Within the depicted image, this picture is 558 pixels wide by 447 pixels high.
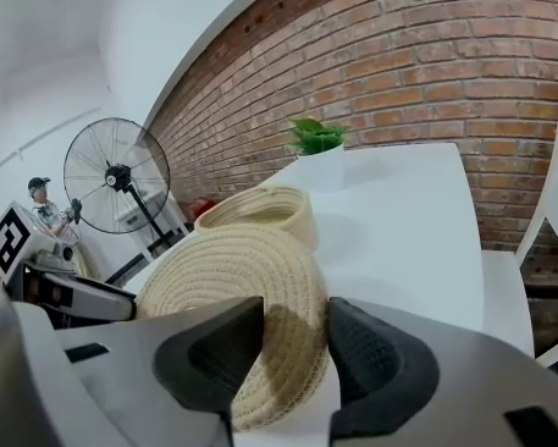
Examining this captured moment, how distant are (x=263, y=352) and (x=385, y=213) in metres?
0.278

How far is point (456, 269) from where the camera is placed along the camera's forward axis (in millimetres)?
155

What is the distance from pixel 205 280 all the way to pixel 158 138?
2262 mm

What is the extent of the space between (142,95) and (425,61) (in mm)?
1918

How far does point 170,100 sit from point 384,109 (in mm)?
1553

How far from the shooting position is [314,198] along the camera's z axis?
1.379 ft

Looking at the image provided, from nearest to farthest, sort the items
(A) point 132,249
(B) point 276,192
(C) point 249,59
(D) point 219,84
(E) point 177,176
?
(B) point 276,192
(C) point 249,59
(D) point 219,84
(E) point 177,176
(A) point 132,249

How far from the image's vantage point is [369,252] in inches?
9.20

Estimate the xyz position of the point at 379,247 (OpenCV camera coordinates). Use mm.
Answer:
(137, 34, 233)

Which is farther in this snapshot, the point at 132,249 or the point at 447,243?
the point at 132,249

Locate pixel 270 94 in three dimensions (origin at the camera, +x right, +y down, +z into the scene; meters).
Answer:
(-0.047, -0.571, 0.715)

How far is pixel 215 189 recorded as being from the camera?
153.9 cm

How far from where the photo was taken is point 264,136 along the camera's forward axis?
2.891 ft

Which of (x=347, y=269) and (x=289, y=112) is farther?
(x=289, y=112)

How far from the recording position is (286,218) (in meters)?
0.325

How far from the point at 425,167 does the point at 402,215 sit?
0.657 feet

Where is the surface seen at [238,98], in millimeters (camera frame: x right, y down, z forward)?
(-219, -640, 830)

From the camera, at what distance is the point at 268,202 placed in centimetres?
34.1

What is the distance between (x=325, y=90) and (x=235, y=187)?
92.8 centimetres

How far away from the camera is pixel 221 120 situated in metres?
1.002

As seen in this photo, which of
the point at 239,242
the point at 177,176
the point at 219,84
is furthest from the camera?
the point at 177,176

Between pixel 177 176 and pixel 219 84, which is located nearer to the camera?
pixel 219 84

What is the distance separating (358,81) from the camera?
19.08 inches
